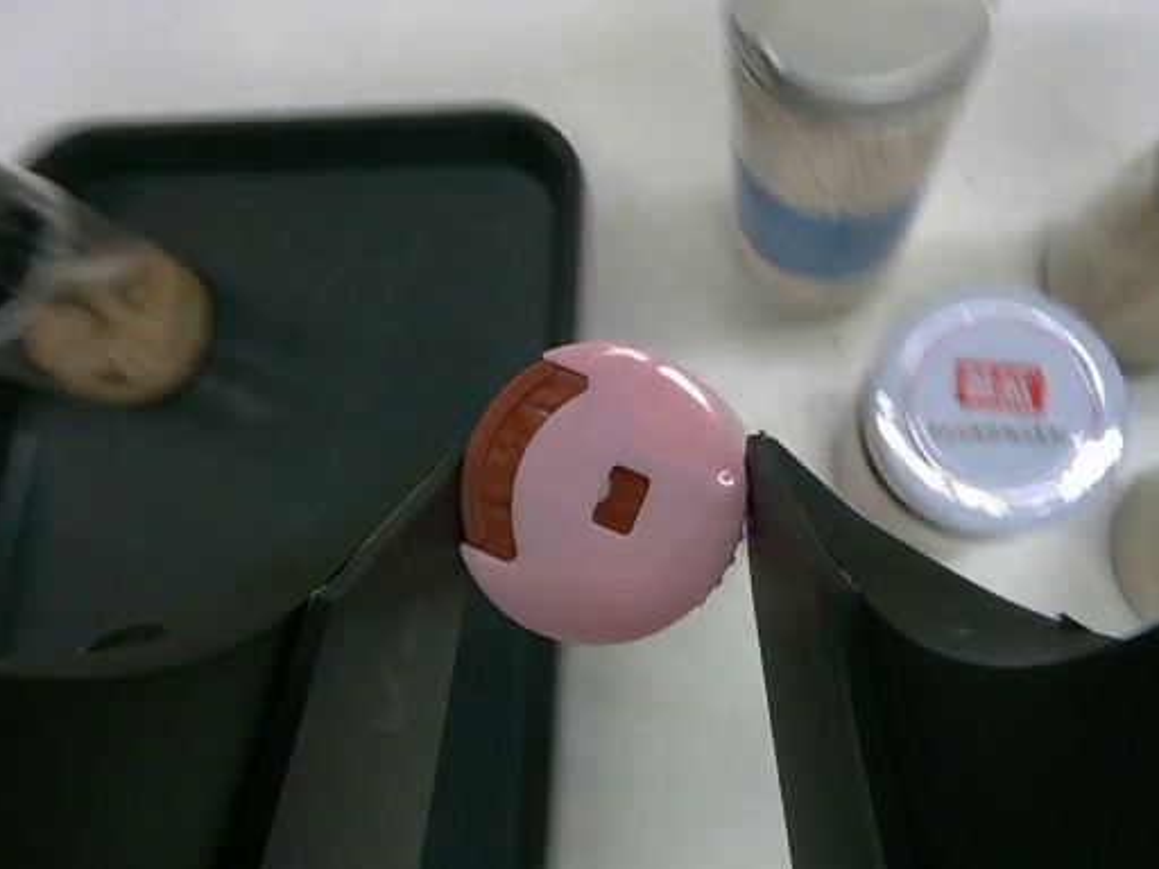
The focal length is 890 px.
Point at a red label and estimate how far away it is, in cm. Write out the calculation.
Position in the image: (988, 385)
Edges: (957, 382), (1045, 390)
Apparent size = √((1045 - 957)² + (390 - 382)²) = 88 px
True size ≈ 2.1 cm
Distance from the camera = focal length × true size / apparent size = 890 × 2.1 / 88 = 21.2 cm
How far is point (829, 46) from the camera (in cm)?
18.5
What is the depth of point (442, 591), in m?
0.122
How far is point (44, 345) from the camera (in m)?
0.283
